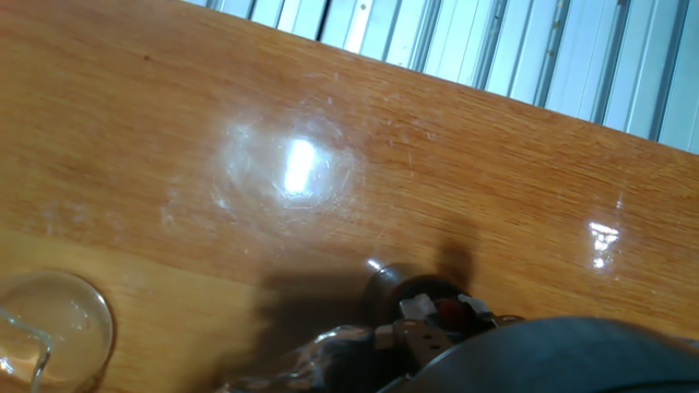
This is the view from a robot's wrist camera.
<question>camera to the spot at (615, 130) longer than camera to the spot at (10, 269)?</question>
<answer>Yes</answer>
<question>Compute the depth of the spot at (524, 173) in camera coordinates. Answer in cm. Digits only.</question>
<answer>34.1</answer>
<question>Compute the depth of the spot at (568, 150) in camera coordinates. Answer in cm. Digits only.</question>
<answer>34.6</answer>
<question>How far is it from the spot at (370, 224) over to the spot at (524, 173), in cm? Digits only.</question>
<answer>11.3</answer>
